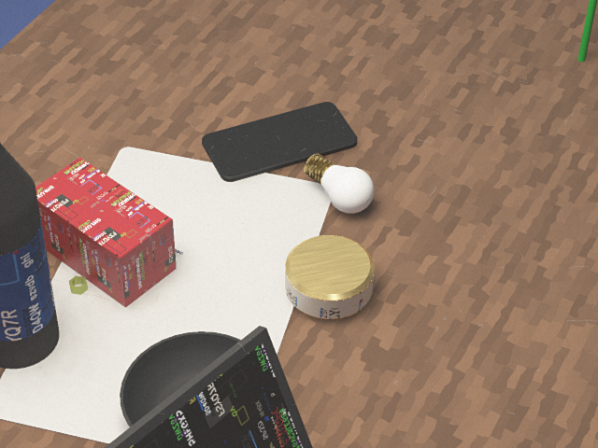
- I'd like the distance from the camera to the nut at <78, 288>. Tell me briefly.
- About 1.35 metres.
- how far pixel <146, 266> from the phone at <278, 141>
Tell me briefly.
- Estimated: 0.24 metres.
- what depth is the phone at <278, 141> at
Tell me briefly.
- The depth is 1.50 metres.
- what is distance of the bulb at <341, 184> to the camera
Tell me briefly.
- The bulb at <341, 184> sits about 1.41 metres away.
- Distance of pixel <135, 297> from the lens? Tell me briefly.
- That's 1.35 metres.
